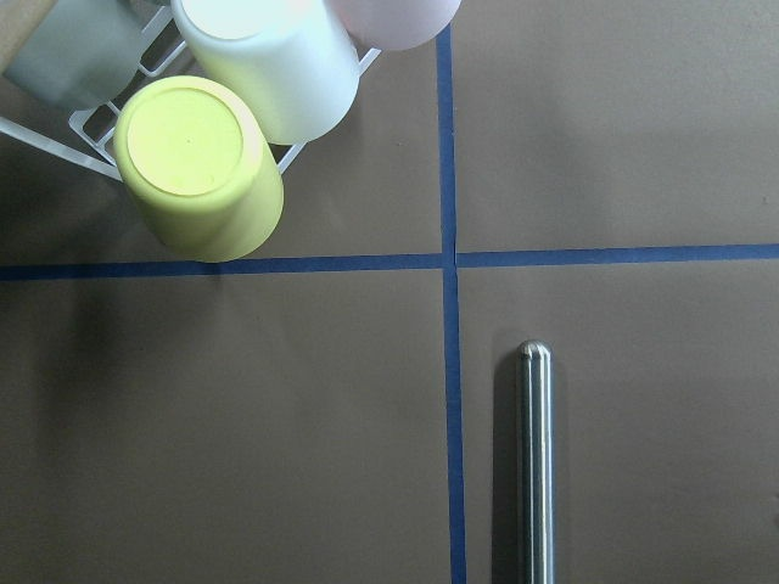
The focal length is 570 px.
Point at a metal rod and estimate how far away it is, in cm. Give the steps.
Location: (537, 410)
Edges: (523, 462), (553, 462)
Span in the image = 553 - 523 = 30 px
Physical span ≈ 1.9 cm
Distance = focal length × physical span / span in the image = 570 × 1.9 / 30 = 36.1 cm
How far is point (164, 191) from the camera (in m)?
0.218
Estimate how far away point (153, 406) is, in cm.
37.7
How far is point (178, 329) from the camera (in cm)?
37.7
